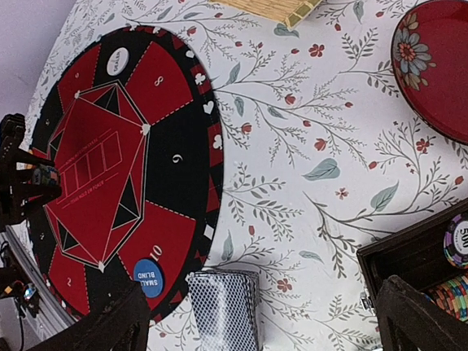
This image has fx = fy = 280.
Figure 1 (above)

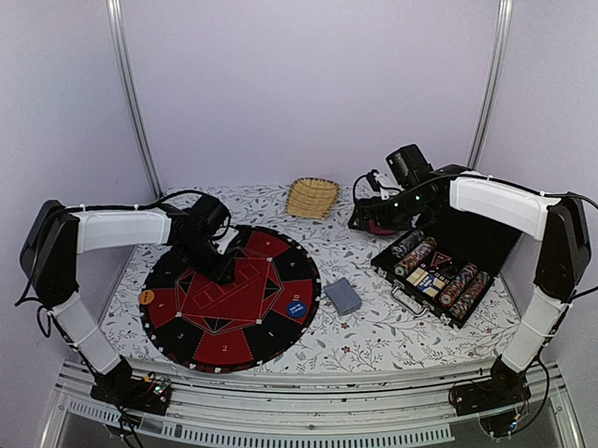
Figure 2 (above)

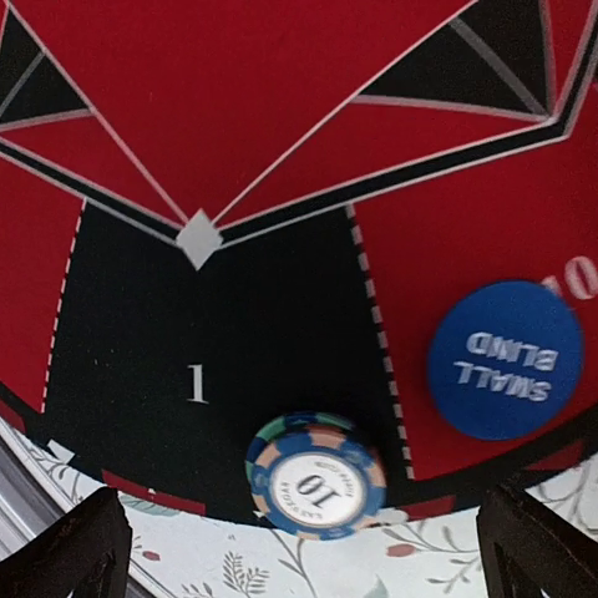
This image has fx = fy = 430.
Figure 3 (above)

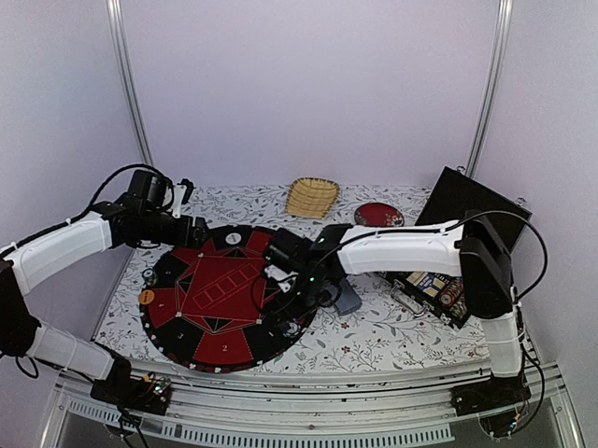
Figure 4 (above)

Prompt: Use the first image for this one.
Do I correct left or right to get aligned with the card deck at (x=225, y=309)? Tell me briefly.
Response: Should be left.

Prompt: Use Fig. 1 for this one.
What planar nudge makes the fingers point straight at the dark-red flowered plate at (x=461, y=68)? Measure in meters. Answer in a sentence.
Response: Shift 0.19 m right and 0.07 m up.

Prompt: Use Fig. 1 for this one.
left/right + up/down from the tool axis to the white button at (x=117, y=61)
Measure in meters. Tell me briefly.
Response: Roughly 0.22 m left and 0.06 m up.

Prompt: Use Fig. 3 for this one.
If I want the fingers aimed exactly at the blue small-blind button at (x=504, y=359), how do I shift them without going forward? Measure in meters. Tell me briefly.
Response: 0.06 m right and 0.02 m up, roughly.

